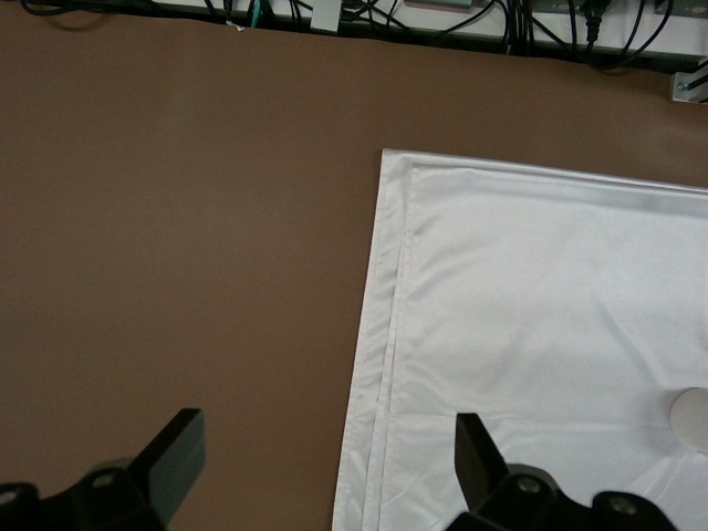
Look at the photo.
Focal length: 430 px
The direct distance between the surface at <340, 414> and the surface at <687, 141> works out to 63.4 centimeters.
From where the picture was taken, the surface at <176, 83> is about 60.5 centimeters away.
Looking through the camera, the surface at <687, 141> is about 60.9 centimeters away.
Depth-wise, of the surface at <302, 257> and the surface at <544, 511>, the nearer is the surface at <544, 511>.
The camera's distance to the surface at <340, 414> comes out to 61.3 centimeters.
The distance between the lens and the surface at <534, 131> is 60.9 centimeters.
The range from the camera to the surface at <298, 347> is 61.1 centimeters.
